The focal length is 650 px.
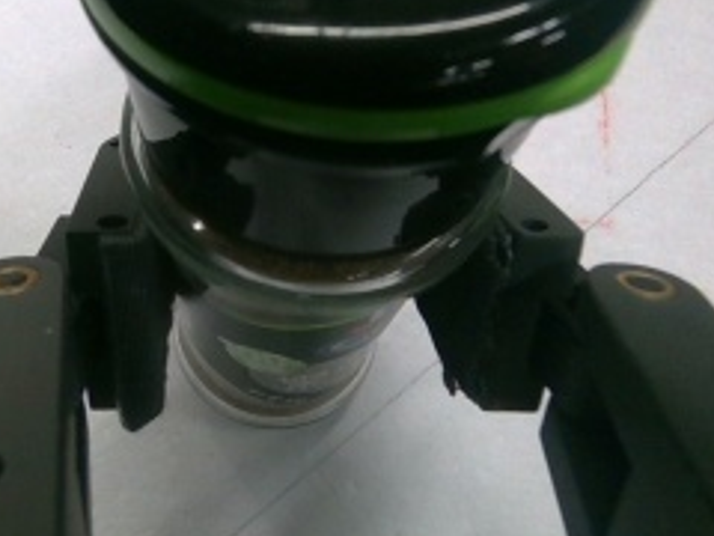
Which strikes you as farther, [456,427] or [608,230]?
[608,230]

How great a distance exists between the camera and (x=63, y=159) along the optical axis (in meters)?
0.148

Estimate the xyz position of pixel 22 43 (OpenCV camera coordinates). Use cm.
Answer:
(-9.0, -6.1, 15.9)

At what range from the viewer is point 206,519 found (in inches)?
4.87

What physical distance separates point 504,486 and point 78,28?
15.3cm

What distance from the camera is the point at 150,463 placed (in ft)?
0.412

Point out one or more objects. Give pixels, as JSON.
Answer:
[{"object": "small glass jar", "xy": [319, 201]}]

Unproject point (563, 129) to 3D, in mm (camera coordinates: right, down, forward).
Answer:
(52, -36, 175)

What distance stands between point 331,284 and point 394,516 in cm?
8.6

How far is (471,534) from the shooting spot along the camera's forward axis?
0.433 ft

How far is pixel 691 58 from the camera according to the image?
0.191 metres

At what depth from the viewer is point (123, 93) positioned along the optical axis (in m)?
0.159

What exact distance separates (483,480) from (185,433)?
0.060 metres

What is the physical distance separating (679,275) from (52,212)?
0.483 feet

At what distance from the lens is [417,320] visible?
0.485ft

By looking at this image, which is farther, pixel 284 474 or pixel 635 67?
pixel 635 67

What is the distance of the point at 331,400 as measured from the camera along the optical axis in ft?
0.390
